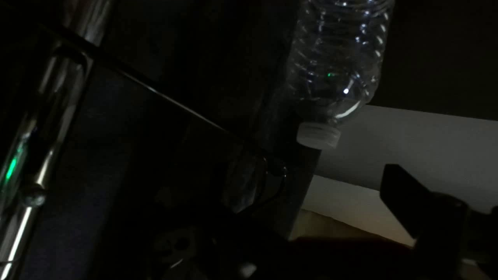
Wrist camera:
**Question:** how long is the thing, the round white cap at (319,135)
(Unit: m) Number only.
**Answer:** 0.03

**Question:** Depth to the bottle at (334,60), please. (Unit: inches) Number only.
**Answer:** 7

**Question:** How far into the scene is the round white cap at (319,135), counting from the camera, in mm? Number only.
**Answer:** 179

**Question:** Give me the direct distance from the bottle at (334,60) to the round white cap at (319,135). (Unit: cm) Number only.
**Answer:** 5

